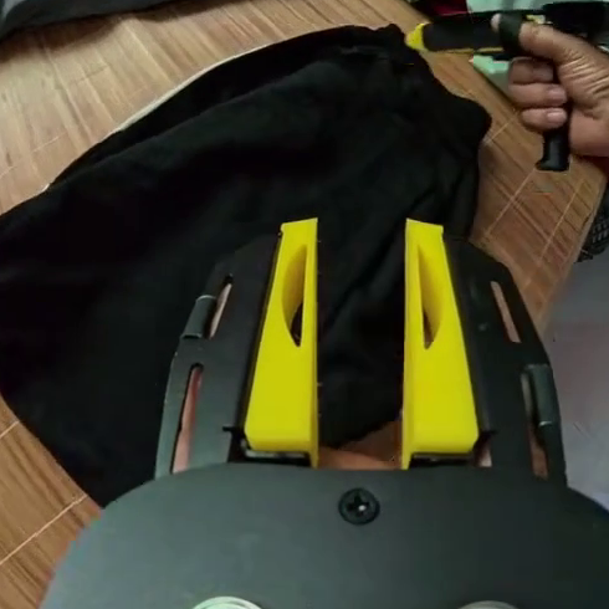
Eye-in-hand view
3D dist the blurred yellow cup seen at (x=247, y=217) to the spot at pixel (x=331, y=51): Not found
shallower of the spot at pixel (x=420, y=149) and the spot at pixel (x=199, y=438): The spot at pixel (x=199, y=438)
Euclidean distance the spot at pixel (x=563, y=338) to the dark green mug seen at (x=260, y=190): Can't see any dark green mug
